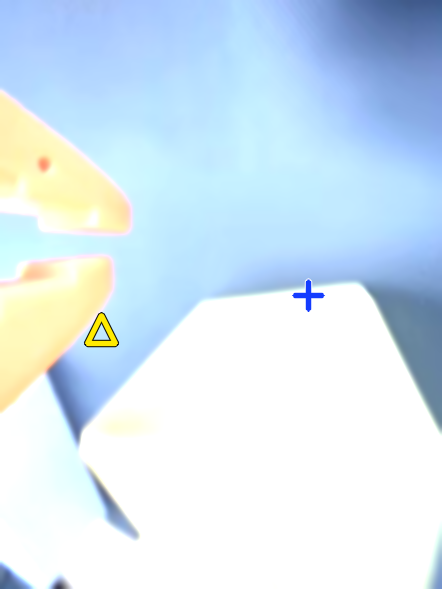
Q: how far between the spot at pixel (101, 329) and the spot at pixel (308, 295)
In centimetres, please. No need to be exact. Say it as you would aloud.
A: Sixteen centimetres.
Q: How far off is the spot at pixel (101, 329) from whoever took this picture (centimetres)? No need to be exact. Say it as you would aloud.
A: Thirty-one centimetres.
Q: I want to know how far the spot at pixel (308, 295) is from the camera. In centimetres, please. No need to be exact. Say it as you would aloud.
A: Twenty centimetres.
